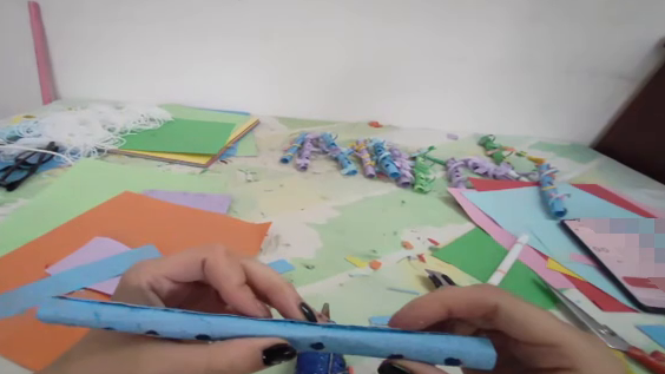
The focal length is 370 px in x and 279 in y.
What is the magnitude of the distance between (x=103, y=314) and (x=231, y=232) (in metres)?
0.27

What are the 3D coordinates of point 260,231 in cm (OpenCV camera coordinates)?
(-8.3, 6.6, 40.9)

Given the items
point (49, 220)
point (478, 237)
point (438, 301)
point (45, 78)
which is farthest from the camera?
point (45, 78)

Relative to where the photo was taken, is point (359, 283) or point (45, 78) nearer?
point (359, 283)

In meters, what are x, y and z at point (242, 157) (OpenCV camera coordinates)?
(-0.153, -0.064, 0.602)

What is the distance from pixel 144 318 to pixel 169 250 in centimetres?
23.9

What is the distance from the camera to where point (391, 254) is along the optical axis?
0.42 metres

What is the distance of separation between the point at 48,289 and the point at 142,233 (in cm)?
11.2

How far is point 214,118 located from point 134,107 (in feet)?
0.53

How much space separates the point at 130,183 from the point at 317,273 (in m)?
0.30

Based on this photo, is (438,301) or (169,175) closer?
(438,301)

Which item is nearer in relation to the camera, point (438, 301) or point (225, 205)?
point (438, 301)

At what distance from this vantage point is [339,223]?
0.45 meters

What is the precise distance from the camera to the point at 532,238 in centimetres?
49.0

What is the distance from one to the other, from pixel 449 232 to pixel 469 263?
6.7cm

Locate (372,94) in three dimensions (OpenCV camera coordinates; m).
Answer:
(0.080, -0.270, 0.850)

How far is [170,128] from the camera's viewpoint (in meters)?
0.66

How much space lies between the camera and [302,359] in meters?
0.24

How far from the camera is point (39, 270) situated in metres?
0.30

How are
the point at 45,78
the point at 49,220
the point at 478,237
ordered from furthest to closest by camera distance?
the point at 45,78 > the point at 478,237 > the point at 49,220

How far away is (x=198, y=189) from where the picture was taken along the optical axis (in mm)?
481

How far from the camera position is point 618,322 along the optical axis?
0.38 meters

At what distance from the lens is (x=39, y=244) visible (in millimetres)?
325
